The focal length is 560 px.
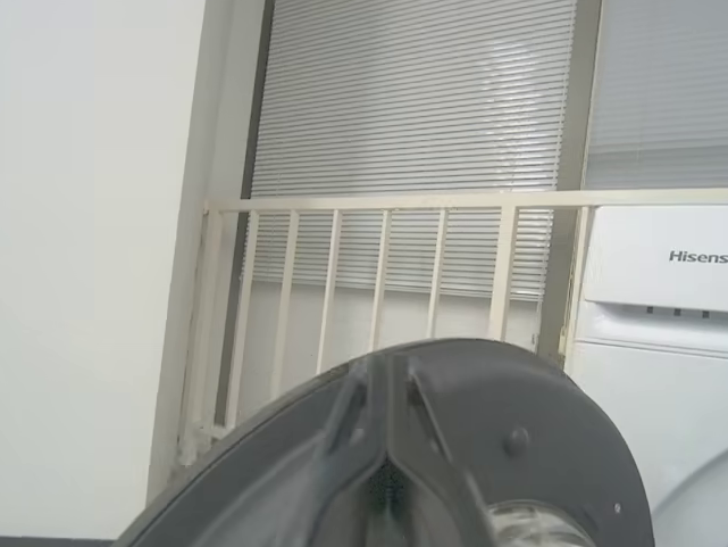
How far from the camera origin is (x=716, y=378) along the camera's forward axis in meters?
0.461

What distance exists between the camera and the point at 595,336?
0.530 m

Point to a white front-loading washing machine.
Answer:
(725, 384)

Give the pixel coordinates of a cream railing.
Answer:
[383, 263]

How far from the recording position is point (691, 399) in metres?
0.467

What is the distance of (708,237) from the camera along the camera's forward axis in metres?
0.491

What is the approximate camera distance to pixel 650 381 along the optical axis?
0.486m

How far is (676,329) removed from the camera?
491 mm

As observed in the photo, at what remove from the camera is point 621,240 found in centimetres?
54.0

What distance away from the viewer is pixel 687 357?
47.5 cm
